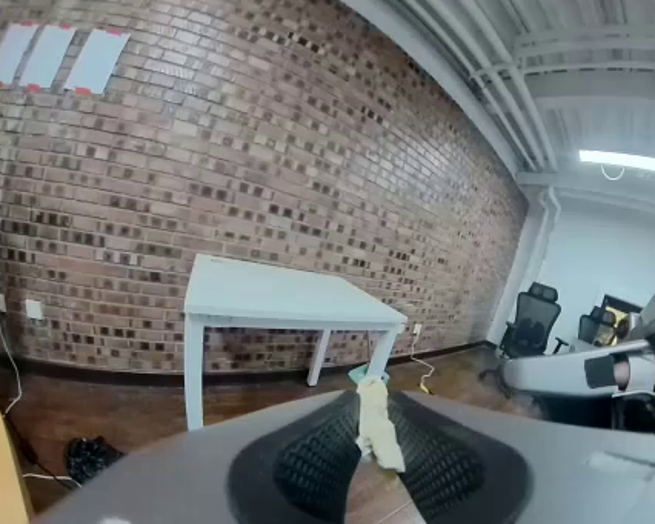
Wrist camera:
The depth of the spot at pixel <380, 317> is 0.84m.
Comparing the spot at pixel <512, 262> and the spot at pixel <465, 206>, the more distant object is the spot at pixel <512, 262>.
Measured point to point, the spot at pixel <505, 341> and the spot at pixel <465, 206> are 1.49m apart.
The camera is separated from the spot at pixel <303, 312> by 0.70m.
